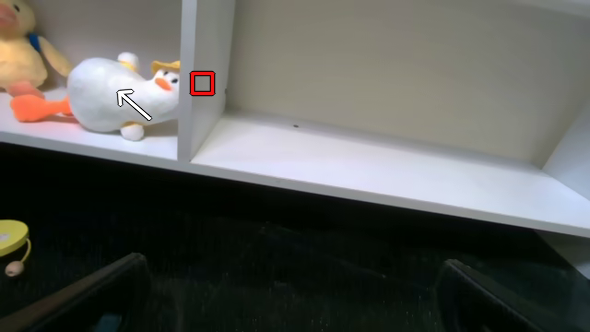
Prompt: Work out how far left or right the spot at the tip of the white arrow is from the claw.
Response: Estimate: 17.6 cm left.

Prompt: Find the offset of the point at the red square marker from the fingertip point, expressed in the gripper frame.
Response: I'd say 9.7 cm left, 0.6 cm up and 23.4 cm forward.

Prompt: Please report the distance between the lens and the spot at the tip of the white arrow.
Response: 29.6 cm.

